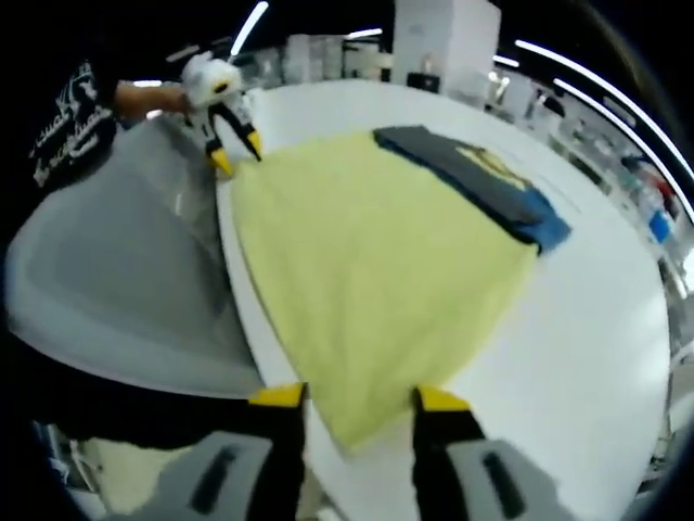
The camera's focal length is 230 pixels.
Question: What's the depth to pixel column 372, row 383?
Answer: 11.8 centimeters

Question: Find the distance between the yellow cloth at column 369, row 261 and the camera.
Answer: 17.1 centimeters

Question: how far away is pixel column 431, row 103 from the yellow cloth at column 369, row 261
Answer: 90.6 centimeters

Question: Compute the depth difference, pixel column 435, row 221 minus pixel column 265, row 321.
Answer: 6.2 centimeters

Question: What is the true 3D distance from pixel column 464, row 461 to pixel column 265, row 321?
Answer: 13.4 centimeters

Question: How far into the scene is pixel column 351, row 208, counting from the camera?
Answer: 20.8 centimeters

